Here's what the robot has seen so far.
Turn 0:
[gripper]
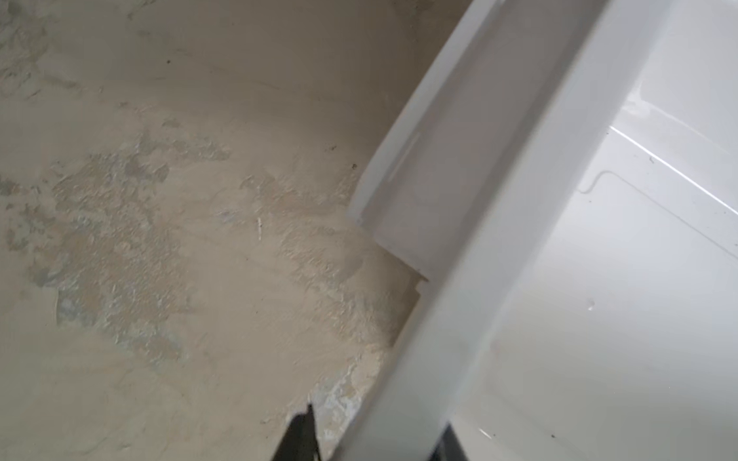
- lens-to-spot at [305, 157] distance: 25.8 centimeters
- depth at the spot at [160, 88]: 25.9 centimeters
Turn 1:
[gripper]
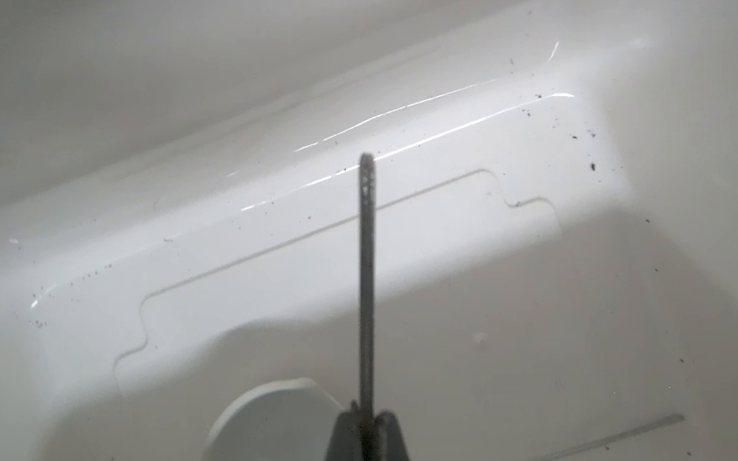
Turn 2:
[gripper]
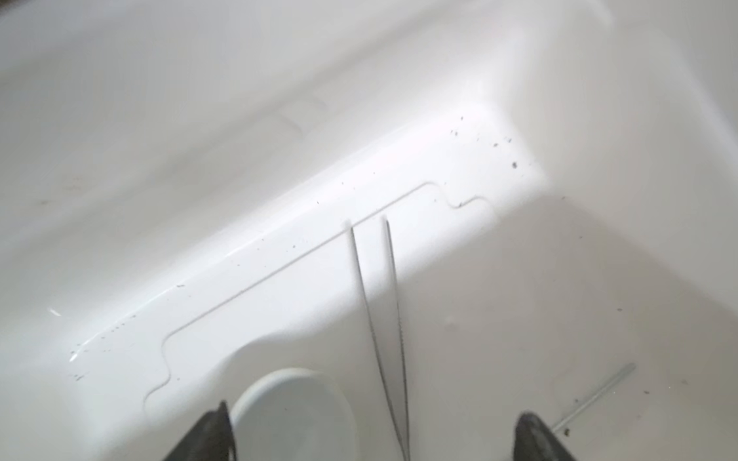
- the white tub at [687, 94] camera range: 13.2 centimeters
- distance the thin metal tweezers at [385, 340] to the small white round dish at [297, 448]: 6.7 centimeters
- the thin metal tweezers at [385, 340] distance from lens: 24.2 centimeters
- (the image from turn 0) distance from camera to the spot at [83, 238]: 25.2 centimeters
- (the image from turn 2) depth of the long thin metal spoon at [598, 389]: 24.0 centimeters
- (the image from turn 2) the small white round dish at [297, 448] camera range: 23.6 centimeters
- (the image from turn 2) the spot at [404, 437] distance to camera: 23.9 centimeters
